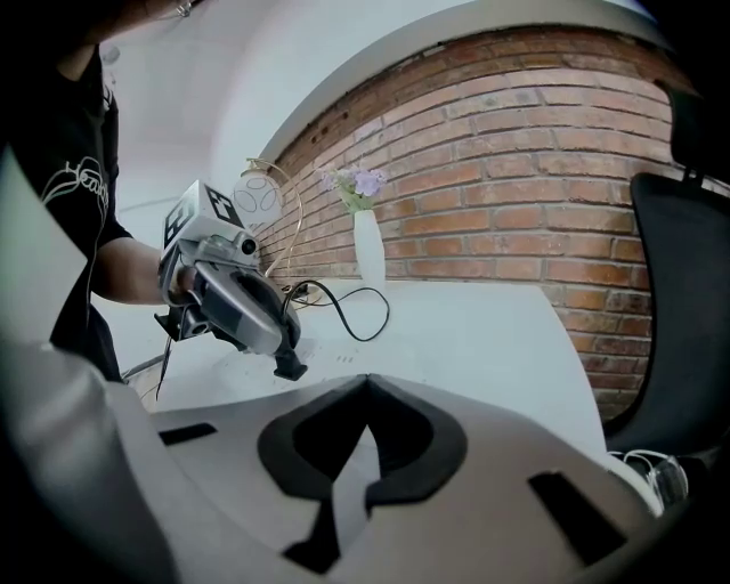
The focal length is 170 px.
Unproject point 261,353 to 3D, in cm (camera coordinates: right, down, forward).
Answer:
(-8.2, 4.8, 11.9)

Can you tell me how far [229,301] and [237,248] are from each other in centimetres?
8.0

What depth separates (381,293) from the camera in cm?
44.6

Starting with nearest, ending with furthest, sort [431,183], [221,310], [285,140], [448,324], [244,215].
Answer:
[221,310] < [448,324] < [244,215] < [431,183] < [285,140]

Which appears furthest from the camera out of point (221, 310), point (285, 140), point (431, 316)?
point (285, 140)

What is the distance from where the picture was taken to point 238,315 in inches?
4.49

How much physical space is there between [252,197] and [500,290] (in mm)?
583

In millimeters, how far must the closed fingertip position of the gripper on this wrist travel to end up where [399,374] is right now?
86

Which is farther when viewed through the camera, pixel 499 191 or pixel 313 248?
pixel 313 248

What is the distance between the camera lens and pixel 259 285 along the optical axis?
173mm

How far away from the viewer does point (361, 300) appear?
1.362 ft

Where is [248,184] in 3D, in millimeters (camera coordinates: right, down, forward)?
(-262, -238, 301)

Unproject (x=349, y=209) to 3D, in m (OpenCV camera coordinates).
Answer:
(-0.044, -0.217, 0.426)

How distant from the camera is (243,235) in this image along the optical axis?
0.162 meters

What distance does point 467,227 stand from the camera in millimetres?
376

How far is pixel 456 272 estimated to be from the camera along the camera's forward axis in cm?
42.6

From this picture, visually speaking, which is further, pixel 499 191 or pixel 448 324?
pixel 499 191

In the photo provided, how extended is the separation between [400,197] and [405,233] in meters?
0.105

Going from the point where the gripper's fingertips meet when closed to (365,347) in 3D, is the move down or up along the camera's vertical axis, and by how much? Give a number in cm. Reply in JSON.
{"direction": "down", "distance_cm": 2.5}

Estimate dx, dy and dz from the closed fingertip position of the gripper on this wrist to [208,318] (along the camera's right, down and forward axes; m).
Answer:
(-0.125, -0.030, 0.007)

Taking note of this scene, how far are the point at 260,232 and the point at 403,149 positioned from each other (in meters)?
1.229

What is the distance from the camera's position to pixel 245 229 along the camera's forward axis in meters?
0.178

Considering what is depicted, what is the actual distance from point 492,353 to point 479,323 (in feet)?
0.239

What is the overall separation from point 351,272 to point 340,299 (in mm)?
248

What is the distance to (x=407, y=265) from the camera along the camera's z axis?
515 millimetres

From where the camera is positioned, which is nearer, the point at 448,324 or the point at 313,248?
the point at 448,324

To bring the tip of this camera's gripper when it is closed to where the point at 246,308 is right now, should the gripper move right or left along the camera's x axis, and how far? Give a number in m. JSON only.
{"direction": "left", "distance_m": 0.085}
